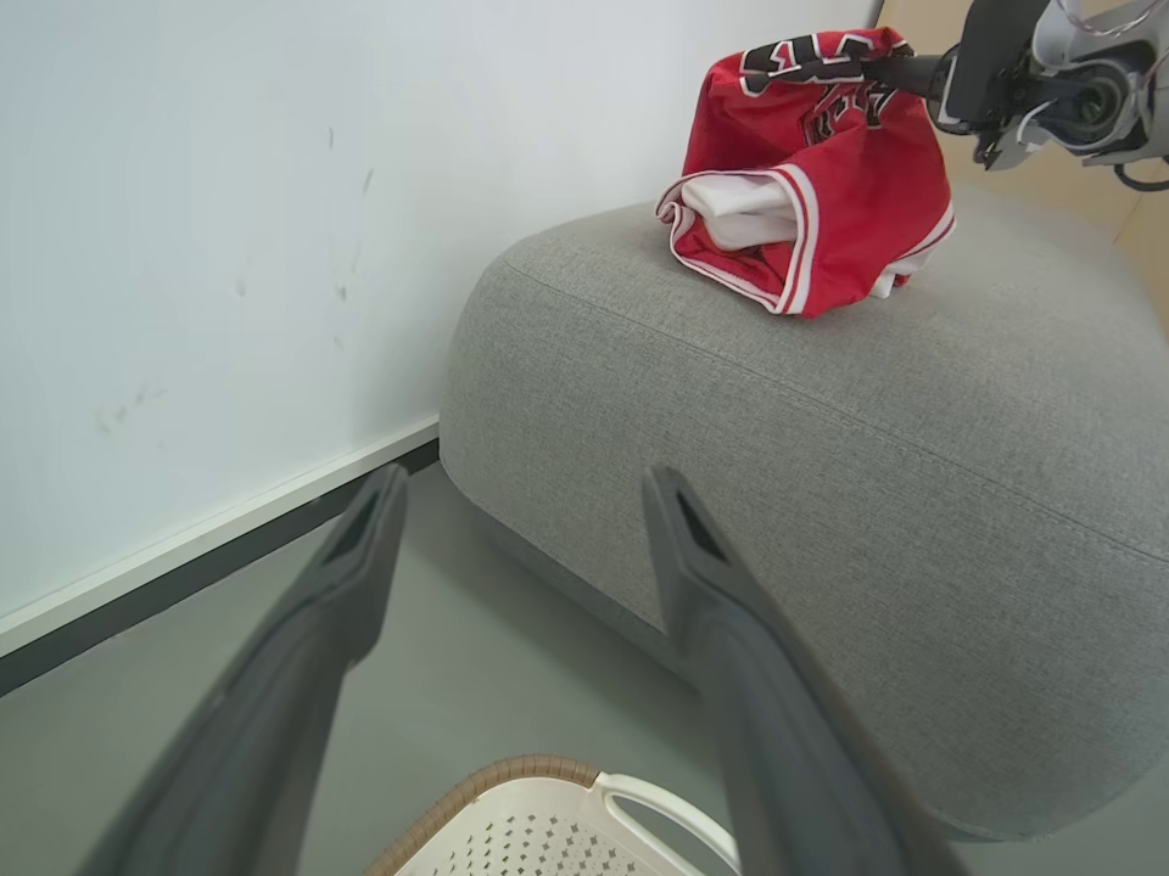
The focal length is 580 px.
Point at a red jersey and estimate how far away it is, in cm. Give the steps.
Location: (824, 207)
Edge pixels: (758, 48), (835, 308)
Size in the image = √((835 − 758)² + (308 − 48)²) = 271 px
Real size ≈ 18.2 cm
Depth = focal length × real size / size in the image = 580 × 18.2 / 271 = 39.0 cm
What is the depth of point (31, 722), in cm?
42.5
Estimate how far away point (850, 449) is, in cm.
34.0
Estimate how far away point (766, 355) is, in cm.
36.9
